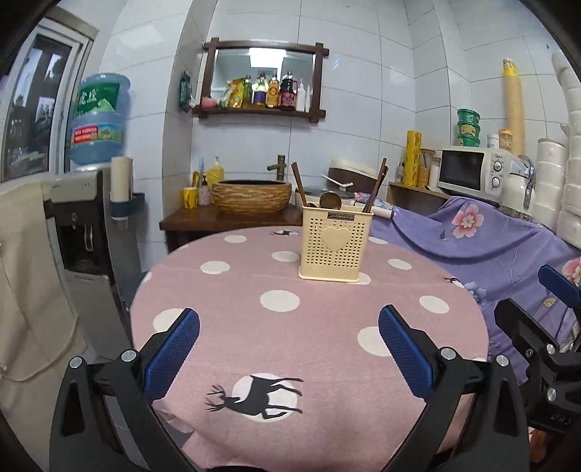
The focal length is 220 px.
1. At what distance from the camera does the spot at [337, 383] appear (metres)? Digits only.
0.225
2. At what distance from the camera does the spot at [186, 258] appear (metres)? Digits only.
0.522
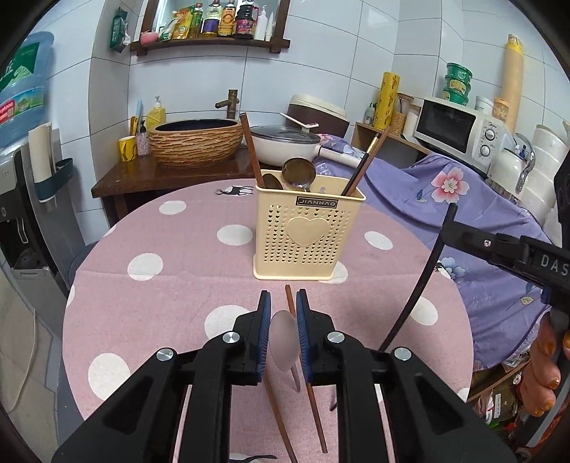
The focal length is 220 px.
3. At what distance from the camera does the spot at [101, 246] appear (metres)? Digits only.
0.330
4. At what distance from the camera does the spot at [303, 391] appear (metres)? Digits only.
0.206
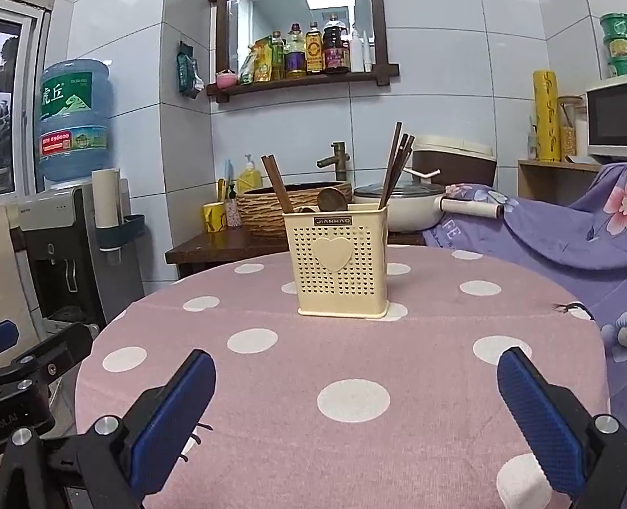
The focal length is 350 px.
5. At what distance from the camera does the spot at [623, 293] appear (metres)? Digits only.
0.488
6. At what distance from the camera does the spot at [355, 39] appear (metres)? Digits only.
1.140
